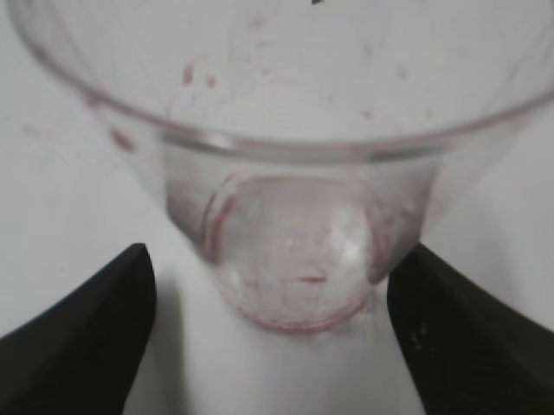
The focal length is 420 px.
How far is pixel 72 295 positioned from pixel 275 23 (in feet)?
0.453

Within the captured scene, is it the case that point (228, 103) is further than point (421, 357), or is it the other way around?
point (228, 103)

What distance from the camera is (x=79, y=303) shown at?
87 millimetres

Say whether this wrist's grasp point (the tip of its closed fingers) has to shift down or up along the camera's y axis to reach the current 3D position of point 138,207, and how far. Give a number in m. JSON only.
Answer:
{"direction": "up", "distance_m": 0.020}

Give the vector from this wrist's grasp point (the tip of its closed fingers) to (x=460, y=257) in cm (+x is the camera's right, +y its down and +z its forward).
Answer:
(5.5, -0.6, 0.6)

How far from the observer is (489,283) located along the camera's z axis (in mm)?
123

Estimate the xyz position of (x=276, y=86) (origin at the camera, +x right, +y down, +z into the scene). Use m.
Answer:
(-0.001, -0.041, 0.163)

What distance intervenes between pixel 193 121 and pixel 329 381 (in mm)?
98

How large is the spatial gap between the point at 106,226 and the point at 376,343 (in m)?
0.087

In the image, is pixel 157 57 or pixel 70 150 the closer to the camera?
pixel 70 150

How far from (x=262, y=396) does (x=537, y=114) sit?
0.136 metres

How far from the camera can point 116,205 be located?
5.40 inches

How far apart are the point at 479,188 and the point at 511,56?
0.220 feet

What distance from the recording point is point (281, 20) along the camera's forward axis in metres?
0.183

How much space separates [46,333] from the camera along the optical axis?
0.249 feet

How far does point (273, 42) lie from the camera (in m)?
0.176

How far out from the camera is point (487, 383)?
0.076 metres

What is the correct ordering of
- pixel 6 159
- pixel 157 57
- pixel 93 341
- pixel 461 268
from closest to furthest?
1. pixel 93 341
2. pixel 461 268
3. pixel 6 159
4. pixel 157 57

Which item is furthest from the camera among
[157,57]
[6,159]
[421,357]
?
[157,57]

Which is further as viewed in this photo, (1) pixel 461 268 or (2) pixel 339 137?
(2) pixel 339 137

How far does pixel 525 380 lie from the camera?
6.5 cm

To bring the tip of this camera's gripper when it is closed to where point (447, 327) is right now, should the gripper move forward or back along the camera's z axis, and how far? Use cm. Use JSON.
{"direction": "back", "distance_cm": 3.0}

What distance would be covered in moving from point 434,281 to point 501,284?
3.9cm

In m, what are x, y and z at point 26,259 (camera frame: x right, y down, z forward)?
(-0.075, 0.020, 0.127)

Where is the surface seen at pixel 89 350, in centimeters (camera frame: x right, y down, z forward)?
(-3.6, 3.0, 8.1)

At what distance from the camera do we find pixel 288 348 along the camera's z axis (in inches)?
4.47

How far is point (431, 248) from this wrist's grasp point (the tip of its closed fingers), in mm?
49
